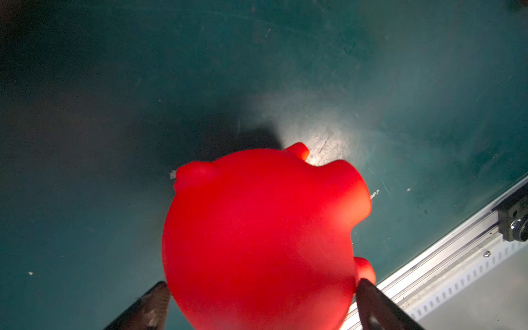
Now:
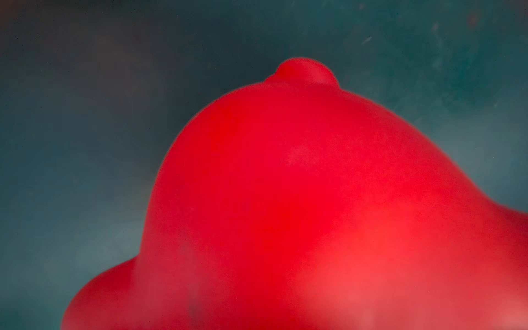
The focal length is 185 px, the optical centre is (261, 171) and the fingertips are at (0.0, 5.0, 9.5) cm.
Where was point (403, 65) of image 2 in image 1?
[303, 37]
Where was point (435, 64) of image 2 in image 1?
[327, 26]
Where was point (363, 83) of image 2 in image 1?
[280, 63]
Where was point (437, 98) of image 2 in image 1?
[340, 50]
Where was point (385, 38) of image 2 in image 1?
[281, 24]
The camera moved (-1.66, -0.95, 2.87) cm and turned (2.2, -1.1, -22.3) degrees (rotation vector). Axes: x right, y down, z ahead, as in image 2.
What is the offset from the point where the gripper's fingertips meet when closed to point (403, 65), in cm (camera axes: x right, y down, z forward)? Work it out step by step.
In image 1: (303, 37)
Lens distortion: small
With the camera's turn undone = (303, 37) rotated by (-2.2, 1.1, 22.3) degrees = (351, 72)
Parallax in x = 351 − 403 = -52 px
Pixels from centre = 351 − 261 = 90 px
Depth = (focal length × move right − pixels from centre × move ahead) ÷ parallax = (185 × (-1.66) − 90 × 2.87) ÷ (-52) = (-307.1 − 258.3) ÷ (-52) = -565.4 ÷ (-52) = 10.9 cm
Right of the camera ≈ 8.4 cm
Down from the camera ≈ -5.9 cm
From the fingertips = (right, down, depth) − fingertips = (8.4, -5.9, 10.9) − (0.0, 5.0, 9.5) = (8.4, -10.9, 1.4) cm
Would the fingertips close on that exact spot? no
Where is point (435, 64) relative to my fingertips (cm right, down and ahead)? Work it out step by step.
In image 1: (327, 26)
Lens distortion: small
With the camera's turn undone = (327, 26) rotated by (-2.2, 1.1, 22.3) degrees = (377, 71)
Parallax in x = 377 − 435 = -58 px
Pixels from centre = 377 − 261 = 116 px
Depth = (focal length × move right − pixels from centre × move ahead) ÷ parallax = (185 × (-1.66) − 116 × 2.87) ÷ (-58) = (-307.1 − 332.92) ÷ (-58) = -640.02 ÷ (-58) = 11.0 cm
Right of the camera ≈ 10.4 cm
Down from the camera ≈ -6.0 cm
From the fingertips = (right, down, depth) − fingertips = (10.4, -6.0, 11.0) − (0.0, 5.0, 9.5) = (10.4, -11.0, 1.5) cm
Would the fingertips close on that exact spot? no
